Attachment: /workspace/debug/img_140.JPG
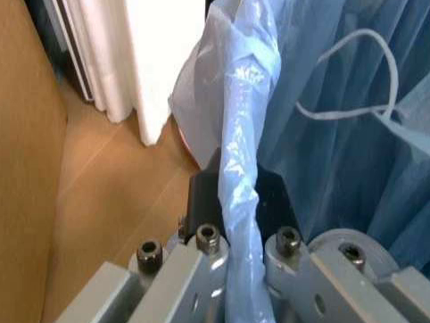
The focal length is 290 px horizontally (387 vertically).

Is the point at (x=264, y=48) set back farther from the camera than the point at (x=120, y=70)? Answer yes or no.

No

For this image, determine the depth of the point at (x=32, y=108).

43.0 cm

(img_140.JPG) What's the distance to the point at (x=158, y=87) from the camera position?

49.3 cm

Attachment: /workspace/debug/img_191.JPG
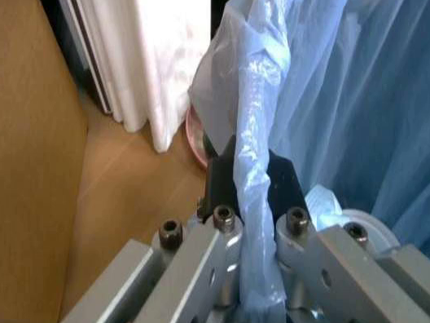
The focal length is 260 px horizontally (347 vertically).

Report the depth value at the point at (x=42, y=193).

41.1 cm

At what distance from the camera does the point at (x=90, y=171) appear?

56.4 cm

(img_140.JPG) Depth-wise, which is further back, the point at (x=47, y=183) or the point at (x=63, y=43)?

The point at (x=63, y=43)

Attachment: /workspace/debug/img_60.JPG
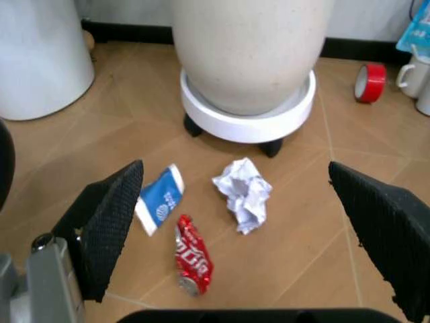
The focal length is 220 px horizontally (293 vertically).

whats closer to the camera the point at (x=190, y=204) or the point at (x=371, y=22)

The point at (x=190, y=204)

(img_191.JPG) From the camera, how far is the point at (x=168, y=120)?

54.1 cm

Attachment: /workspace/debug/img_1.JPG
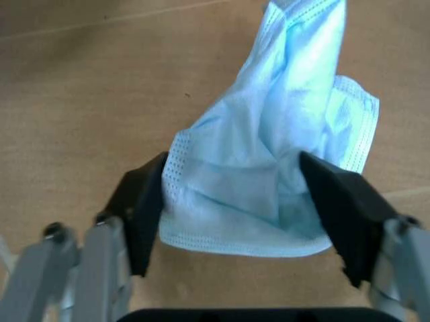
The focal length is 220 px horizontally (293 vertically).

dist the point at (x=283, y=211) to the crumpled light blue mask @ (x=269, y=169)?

2.0 cm

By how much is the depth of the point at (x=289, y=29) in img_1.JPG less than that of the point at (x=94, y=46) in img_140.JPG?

34.5 cm

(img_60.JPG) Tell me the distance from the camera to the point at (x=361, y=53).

79.8 cm

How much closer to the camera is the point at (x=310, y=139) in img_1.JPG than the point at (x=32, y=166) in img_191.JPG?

26.1 cm

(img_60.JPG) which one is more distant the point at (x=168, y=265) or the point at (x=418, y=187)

The point at (x=418, y=187)

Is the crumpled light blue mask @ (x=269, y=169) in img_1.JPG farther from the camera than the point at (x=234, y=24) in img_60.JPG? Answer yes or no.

No

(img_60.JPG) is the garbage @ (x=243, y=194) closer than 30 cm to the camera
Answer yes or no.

No

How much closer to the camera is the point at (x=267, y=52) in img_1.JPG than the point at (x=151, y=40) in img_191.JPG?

29.6 cm

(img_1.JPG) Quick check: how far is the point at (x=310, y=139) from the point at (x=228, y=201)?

5.5 cm

